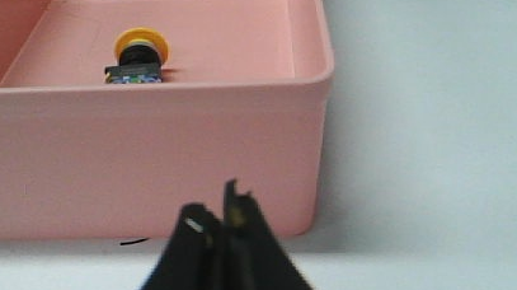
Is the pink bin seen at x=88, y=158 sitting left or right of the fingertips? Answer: left
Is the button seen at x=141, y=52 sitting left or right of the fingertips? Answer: left
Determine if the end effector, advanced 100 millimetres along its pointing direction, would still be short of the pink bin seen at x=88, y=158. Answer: yep
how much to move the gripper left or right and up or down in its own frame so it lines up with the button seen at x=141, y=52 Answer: 0.051 metres left / 0.062 metres down
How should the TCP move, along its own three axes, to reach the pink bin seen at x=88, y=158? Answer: 0.061 metres left / 0.067 metres down / 0.164 metres forward
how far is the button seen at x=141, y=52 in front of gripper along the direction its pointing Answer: 0.305 metres
